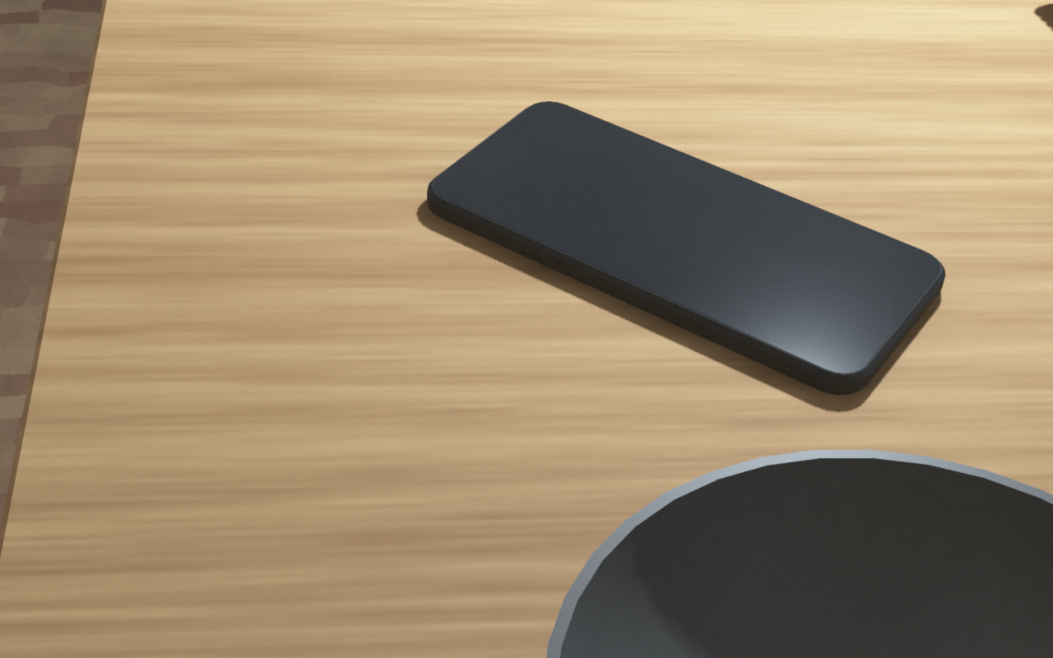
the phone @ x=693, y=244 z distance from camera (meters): 0.539
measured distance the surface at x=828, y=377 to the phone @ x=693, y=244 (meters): 0.070
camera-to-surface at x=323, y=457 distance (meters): 0.466
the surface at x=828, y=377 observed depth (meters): 0.495
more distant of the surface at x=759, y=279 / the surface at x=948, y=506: surface at x=759, y=279
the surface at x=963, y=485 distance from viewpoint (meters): 0.417
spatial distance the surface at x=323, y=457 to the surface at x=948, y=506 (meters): 0.168
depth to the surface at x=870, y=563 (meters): 0.421
